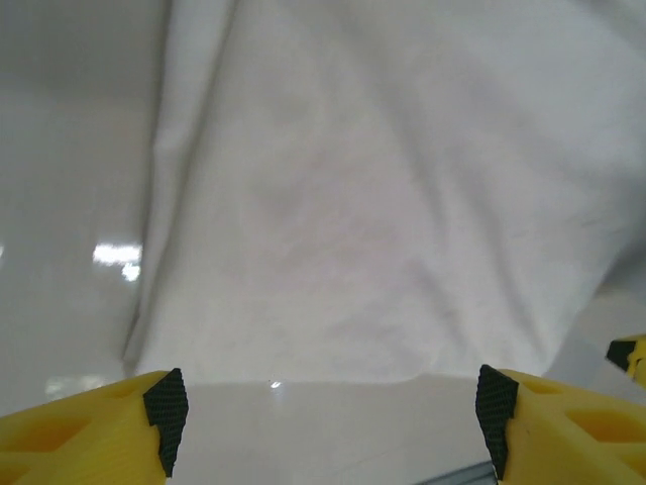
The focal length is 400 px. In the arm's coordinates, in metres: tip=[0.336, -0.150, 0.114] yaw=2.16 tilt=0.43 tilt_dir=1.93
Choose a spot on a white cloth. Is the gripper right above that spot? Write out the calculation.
White cloth: at (407, 199)
Spot straight below the gripper: (240, 225)
Offset right in the image: about 0.081 m
Offset up in the image: about -0.005 m (measured parallel to the ground, though from here the point appears above the landing spot)
Image right, in the arm's axes = (cos(yaw), sin(yaw)) = (cos(2.16), sin(2.16)) = (-0.556, 0.831)
Image up, in the arm's axes = (-sin(yaw), cos(yaw)) = (-0.831, -0.556)
Move = offset right * image right + offset up * image up = 0.081 * (-0.556, 0.831) + (-0.005) * (-0.831, -0.556) = (-0.041, 0.070) m
Target = tip + move = (0.336, -0.150) + (-0.041, 0.070) = (0.295, -0.080) m
Length of the move = sqrt((-0.041)^2 + 0.070^2) = 0.081 m
Lined up (within 0.02 m)? 0.081 >= 0.02, so no
